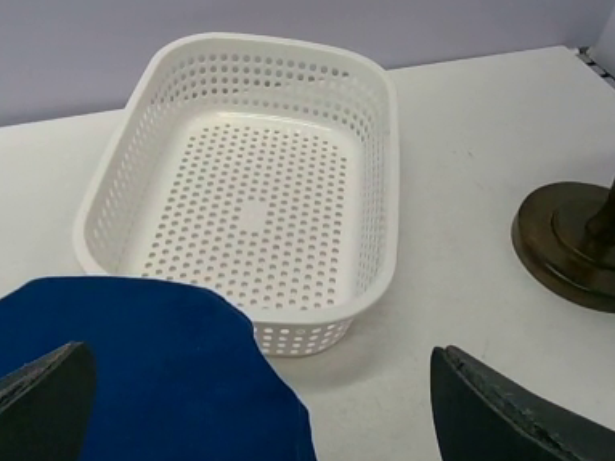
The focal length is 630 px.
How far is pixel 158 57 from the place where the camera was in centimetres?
62.3

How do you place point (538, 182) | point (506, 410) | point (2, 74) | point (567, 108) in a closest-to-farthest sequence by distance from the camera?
point (506, 410) → point (2, 74) → point (538, 182) → point (567, 108)

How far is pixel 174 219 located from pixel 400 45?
15.08 inches

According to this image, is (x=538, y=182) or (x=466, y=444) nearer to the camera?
(x=466, y=444)

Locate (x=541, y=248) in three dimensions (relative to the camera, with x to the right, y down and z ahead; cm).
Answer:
(21.4, 1.7, 58.5)

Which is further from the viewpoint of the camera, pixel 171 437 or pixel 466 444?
pixel 171 437

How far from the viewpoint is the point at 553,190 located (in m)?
0.647

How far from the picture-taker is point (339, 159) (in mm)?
671

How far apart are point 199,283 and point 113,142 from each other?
13.8 cm

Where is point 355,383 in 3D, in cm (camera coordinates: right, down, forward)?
(3.8, 11.9, 48.8)

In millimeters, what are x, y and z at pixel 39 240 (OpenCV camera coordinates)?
(-240, 9, 558)

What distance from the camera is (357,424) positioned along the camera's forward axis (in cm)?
46.3

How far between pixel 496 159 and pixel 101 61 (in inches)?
17.07

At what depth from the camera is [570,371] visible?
51.6 cm

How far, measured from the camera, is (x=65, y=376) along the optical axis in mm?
126

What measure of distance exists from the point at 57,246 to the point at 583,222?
487 millimetres

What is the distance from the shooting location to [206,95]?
68.4 cm

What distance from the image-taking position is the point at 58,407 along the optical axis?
0.121 metres

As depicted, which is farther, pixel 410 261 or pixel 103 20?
pixel 103 20

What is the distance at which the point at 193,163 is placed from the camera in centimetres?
64.3

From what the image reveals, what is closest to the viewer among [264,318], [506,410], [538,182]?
[506,410]

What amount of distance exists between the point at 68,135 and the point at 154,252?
0.197 meters

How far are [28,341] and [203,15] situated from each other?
52.2cm
